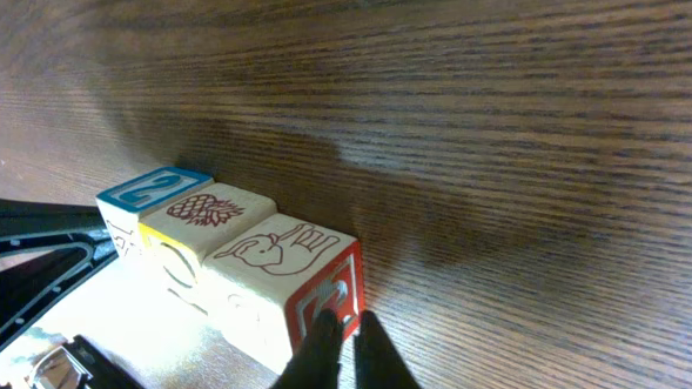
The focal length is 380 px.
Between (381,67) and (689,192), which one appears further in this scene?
(381,67)

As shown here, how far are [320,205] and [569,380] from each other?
2.83 inches

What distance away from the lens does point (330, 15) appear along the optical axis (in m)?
0.081

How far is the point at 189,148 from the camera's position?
5.41 inches

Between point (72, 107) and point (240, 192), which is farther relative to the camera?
point (72, 107)

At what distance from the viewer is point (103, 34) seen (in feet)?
0.461

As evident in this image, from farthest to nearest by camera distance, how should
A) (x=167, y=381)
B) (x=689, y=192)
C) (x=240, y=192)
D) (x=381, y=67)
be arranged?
(x=167, y=381)
(x=240, y=192)
(x=381, y=67)
(x=689, y=192)

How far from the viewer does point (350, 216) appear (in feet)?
0.337

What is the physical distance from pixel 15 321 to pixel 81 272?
2.6cm

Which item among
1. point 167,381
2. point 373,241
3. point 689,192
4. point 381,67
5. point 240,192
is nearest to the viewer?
point 689,192

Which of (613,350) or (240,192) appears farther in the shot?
(240,192)

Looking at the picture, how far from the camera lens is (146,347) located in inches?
11.87

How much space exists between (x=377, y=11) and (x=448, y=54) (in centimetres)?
1.7

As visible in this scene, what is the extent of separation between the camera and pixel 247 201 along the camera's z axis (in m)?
0.118

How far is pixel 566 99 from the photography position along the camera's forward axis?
6.2 cm

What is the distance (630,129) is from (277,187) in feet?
0.285

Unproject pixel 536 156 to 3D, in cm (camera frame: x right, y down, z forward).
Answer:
(3.4, -0.7, 6.8)

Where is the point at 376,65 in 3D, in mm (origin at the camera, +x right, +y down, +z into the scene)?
(6, -27, 80)

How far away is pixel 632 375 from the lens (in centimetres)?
7.4

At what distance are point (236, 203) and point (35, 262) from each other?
98 millimetres

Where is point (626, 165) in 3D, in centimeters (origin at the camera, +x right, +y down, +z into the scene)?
(4.5, -0.5, 6.1)

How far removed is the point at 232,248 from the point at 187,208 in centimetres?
2.6

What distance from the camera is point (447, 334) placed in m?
0.100
